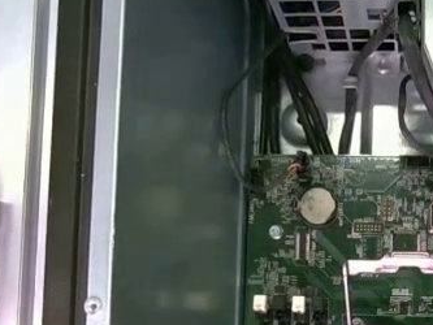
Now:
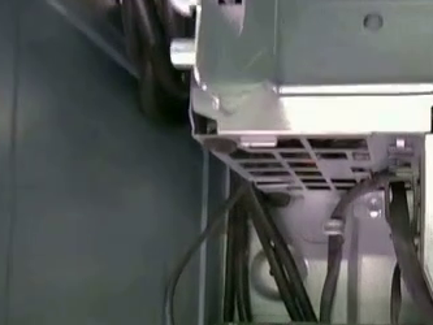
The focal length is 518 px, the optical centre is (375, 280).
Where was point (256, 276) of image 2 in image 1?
[286, 126]
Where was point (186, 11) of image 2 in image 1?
out of view
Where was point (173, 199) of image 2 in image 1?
[227, 33]
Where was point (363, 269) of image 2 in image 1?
[374, 118]
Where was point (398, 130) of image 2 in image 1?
out of view
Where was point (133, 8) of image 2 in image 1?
out of view
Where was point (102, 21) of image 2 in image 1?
out of view
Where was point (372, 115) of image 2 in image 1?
out of view
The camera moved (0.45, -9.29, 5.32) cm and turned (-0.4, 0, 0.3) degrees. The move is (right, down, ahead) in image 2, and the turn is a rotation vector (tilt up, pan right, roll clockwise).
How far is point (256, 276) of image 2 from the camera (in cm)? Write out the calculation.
Same point in image 1: (286, 126)
Lens distortion: small
Without the rotation = (286, 126) rotated by (0.4, 0, -0.3) degrees = (285, 123)
Disparity in y = 123 - 276 = -153 px
Pixels from centre = 123 - 280 = -157 px
Depth = (focal length · move down - pixels from centre · move ahead) / disparity = (518 · (-9.29) - (-157) · 5.32) / (-153) = (-4812.22 - (-835.24)) / (-153) = -3976.98 / (-153) = 26.0 cm
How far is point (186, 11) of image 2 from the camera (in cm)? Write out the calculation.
Same point in image 1: out of view, so can't triangulate
Depth ≈ 9.7 cm
